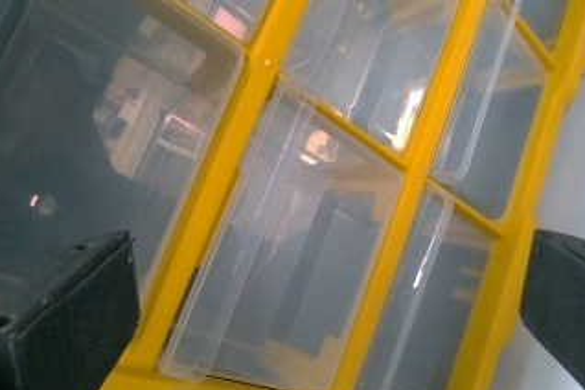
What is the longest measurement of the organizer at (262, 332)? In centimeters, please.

Approx. 11.4 centimetres.

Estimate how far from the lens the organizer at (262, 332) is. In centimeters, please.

Approx. 16.4 centimetres.

